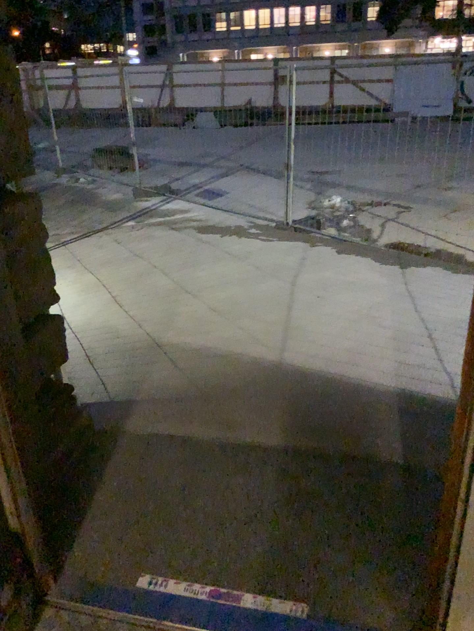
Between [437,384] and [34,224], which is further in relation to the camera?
[437,384]

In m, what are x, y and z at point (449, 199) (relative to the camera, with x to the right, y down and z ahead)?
(1.95, -1.00, 4.80)

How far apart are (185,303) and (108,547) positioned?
2.49 meters

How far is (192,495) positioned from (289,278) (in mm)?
2880

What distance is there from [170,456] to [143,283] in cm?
259

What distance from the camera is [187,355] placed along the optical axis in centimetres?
322

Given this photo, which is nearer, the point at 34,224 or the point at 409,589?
the point at 409,589

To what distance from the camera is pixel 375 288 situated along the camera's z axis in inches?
169

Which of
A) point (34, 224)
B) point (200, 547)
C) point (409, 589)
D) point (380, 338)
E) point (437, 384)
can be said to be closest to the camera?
point (409, 589)

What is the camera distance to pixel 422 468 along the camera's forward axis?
211 centimetres

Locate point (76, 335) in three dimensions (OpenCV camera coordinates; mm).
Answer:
(-1092, 183, 3588)

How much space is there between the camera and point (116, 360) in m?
3.19

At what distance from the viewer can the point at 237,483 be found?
6.78 feet

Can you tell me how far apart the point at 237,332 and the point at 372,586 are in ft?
6.84

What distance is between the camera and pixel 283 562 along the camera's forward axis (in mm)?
1697

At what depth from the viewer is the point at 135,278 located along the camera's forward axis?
4.76m

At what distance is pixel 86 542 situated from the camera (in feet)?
5.92

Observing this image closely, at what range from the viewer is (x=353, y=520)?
6.09 ft

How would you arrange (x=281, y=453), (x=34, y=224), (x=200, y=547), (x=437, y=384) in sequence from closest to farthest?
1. (x=200, y=547)
2. (x=34, y=224)
3. (x=281, y=453)
4. (x=437, y=384)

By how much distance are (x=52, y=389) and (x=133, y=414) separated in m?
0.50

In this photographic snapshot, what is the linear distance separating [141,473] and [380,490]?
0.95m

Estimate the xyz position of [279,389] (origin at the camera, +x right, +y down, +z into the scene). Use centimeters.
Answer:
(23, 43, 277)
